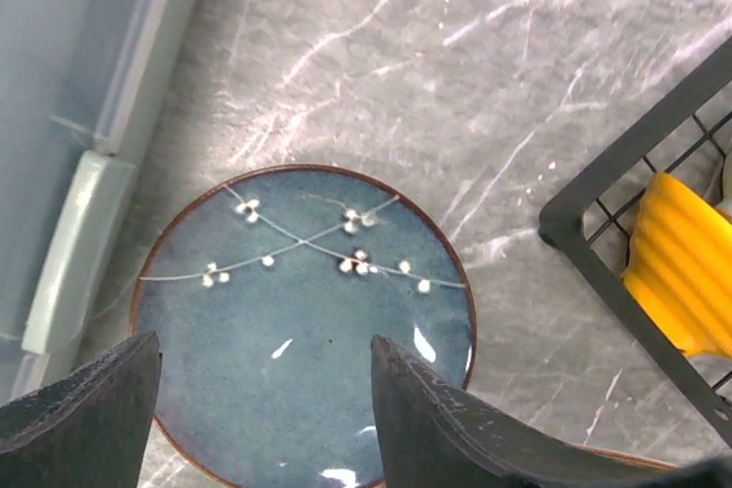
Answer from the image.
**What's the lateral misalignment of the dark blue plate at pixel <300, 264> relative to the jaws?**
Best guess: 1.4 cm right.

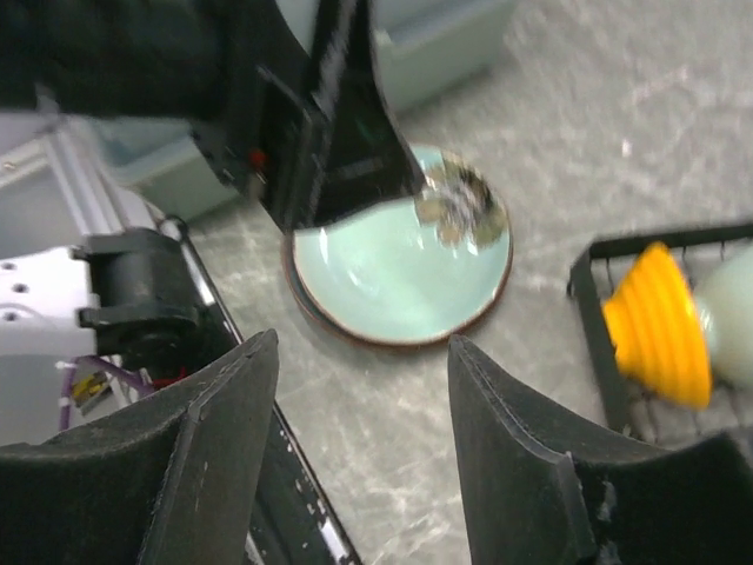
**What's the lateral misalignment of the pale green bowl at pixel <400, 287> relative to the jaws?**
Best guess: 2.4 cm right.

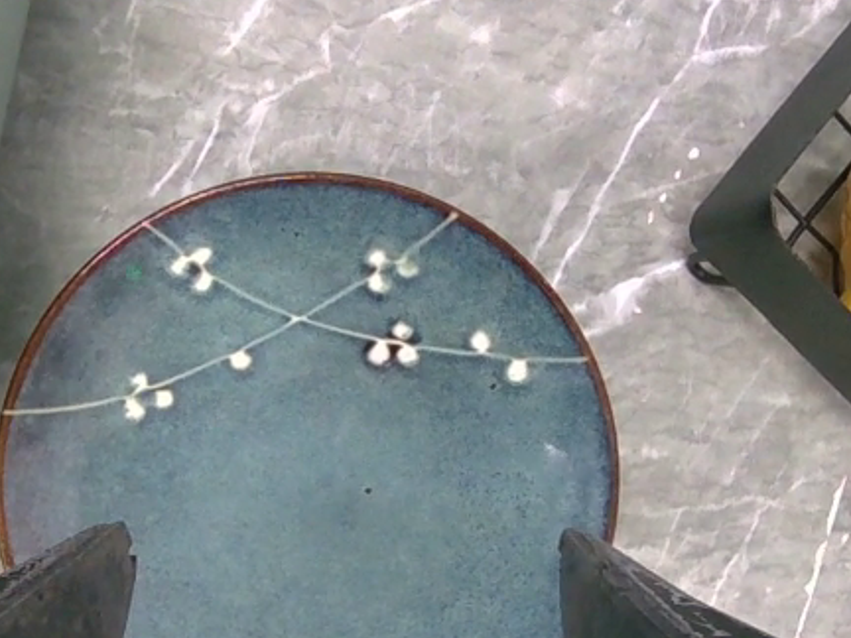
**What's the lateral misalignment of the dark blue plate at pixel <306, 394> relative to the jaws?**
Best guess: 2.0 cm left.

